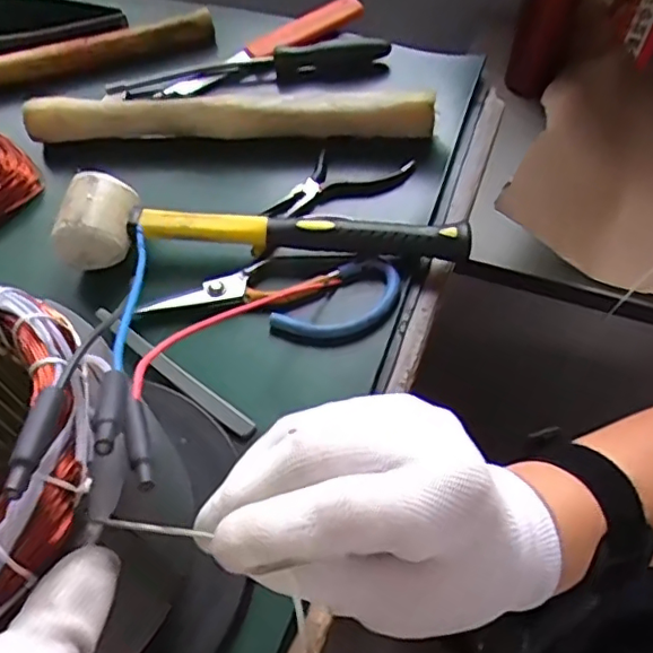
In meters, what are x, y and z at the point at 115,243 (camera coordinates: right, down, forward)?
(-0.142, -0.056, 0.430)

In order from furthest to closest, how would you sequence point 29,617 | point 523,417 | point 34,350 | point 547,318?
point 523,417 > point 547,318 > point 34,350 > point 29,617

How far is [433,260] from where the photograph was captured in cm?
45.1

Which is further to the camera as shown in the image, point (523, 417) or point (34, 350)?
point (523, 417)

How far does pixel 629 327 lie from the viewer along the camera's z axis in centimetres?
65.6

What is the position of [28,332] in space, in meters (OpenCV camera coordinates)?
(-0.103, 0.002, 0.220)

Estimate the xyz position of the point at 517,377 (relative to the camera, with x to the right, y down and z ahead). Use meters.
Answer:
(0.229, 0.061, 0.763)

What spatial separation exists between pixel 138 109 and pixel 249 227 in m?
0.161

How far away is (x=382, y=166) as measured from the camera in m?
0.533

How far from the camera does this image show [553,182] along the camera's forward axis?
966 millimetres

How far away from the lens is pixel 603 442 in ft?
0.947

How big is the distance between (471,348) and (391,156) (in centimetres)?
30.6

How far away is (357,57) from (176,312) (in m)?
0.297

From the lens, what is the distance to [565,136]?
843 mm

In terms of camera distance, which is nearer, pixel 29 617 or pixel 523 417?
pixel 29 617

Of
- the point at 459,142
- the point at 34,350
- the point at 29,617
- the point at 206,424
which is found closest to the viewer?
the point at 29,617

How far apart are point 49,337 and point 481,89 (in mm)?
451

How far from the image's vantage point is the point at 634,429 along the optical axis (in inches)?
11.43

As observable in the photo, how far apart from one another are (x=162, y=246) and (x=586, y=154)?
654 millimetres

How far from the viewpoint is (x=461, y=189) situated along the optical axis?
1.603ft

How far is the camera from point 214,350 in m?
0.409

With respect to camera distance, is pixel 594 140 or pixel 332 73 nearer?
pixel 332 73

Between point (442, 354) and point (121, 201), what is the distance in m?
0.449
